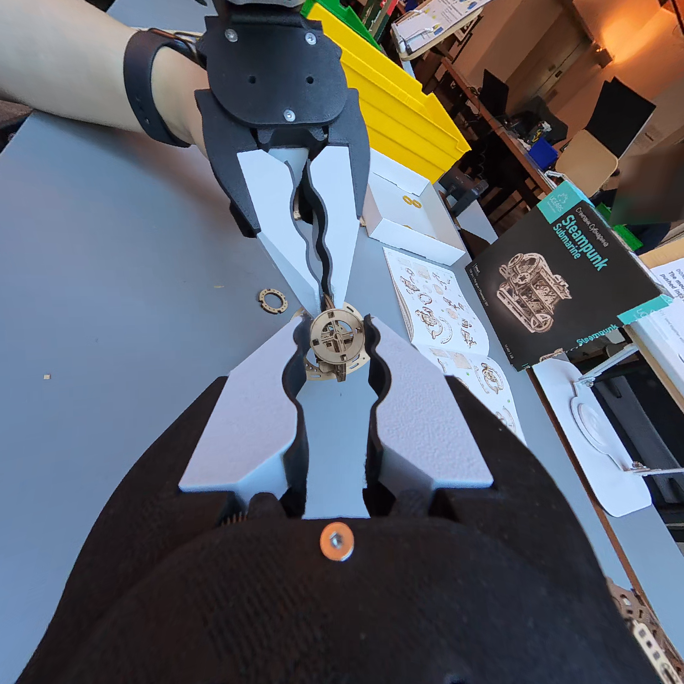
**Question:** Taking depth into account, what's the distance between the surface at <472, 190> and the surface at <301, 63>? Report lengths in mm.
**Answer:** 523mm

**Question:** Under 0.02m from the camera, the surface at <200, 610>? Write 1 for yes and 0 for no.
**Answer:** 0

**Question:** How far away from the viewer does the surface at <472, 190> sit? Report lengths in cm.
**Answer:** 56.6cm

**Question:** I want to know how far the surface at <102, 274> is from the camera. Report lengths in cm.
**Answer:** 19.5cm

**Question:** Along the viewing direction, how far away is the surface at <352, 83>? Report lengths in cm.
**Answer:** 40.2cm

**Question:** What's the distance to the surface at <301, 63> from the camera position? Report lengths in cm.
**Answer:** 15.1cm

